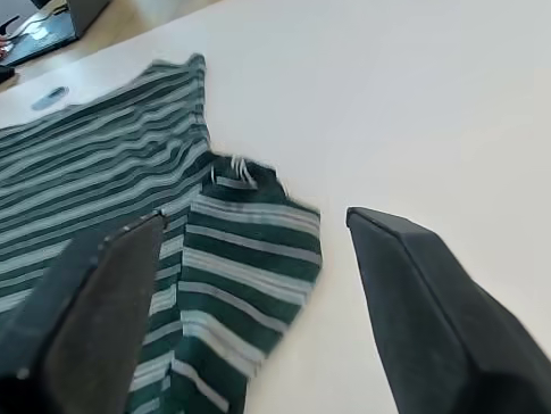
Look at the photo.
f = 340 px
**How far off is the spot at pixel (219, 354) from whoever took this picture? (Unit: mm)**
About 156 mm

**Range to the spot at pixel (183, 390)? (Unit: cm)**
About 14.8 cm

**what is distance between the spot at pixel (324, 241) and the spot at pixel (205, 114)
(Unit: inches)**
About 6.9 in

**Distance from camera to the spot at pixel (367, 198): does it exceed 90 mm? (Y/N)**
Y

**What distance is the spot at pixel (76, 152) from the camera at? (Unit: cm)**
About 32.6 cm

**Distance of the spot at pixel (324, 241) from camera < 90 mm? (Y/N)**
N

